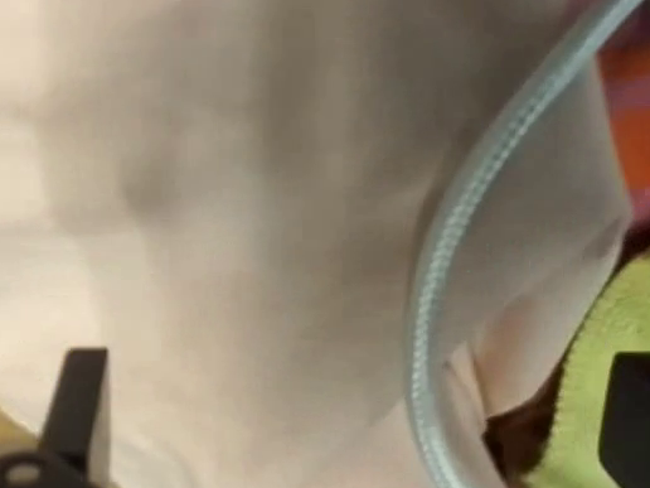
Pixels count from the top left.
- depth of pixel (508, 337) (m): 0.197
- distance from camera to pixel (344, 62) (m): 0.173
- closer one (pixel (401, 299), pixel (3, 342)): pixel (401, 299)
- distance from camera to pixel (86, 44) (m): 0.183
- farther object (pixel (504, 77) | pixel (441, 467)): pixel (441, 467)
